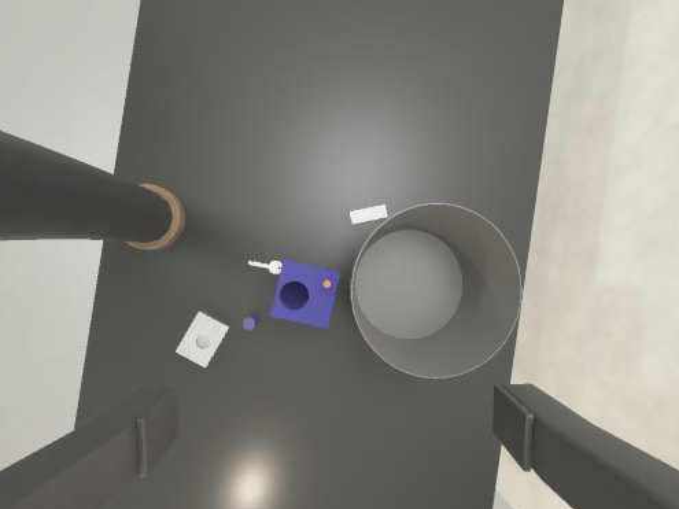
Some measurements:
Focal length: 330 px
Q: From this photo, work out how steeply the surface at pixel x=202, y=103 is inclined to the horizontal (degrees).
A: 0
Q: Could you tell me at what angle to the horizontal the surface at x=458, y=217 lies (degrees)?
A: 84
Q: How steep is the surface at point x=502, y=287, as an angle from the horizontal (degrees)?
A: 83
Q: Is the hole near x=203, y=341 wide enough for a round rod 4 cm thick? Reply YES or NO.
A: NO
